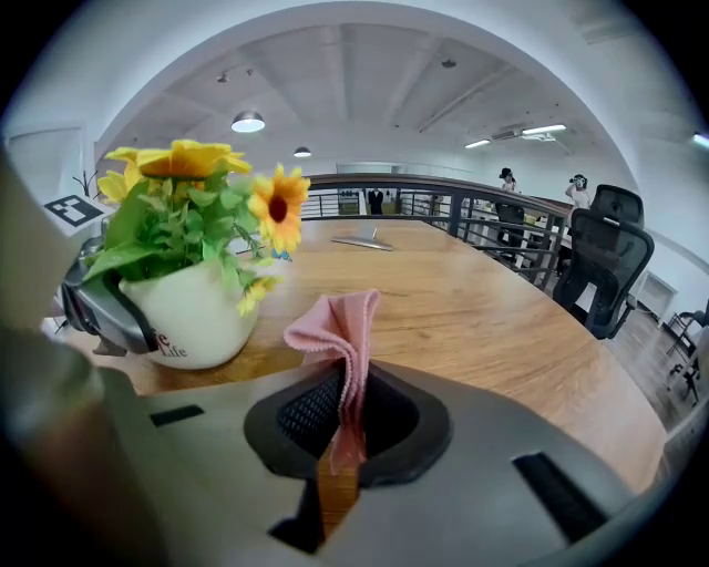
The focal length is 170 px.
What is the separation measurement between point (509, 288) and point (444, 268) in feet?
0.416

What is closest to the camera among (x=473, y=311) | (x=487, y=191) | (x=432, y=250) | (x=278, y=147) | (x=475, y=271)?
(x=473, y=311)

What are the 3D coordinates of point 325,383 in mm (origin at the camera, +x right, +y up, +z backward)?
(-15, -52, -75)

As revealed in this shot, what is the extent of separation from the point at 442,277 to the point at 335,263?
0.205 metres

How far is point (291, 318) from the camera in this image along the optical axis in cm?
18.8

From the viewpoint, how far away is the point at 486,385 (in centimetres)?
10.6

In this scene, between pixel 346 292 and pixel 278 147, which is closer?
pixel 346 292

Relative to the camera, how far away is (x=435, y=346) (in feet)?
0.492

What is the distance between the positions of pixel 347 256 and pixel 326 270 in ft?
0.256

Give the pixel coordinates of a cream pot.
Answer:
(188, 310)

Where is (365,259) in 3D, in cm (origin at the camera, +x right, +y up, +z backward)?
(2.0, 4.1, -34.8)

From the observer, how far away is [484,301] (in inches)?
8.26

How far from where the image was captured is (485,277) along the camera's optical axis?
27.6 cm

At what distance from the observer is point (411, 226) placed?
67.3 cm

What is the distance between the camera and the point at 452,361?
132 millimetres

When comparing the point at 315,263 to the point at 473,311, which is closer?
the point at 473,311

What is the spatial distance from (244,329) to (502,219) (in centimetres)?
278.4

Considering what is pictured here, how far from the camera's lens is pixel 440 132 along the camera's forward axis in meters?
4.037

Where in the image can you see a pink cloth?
(337, 332)
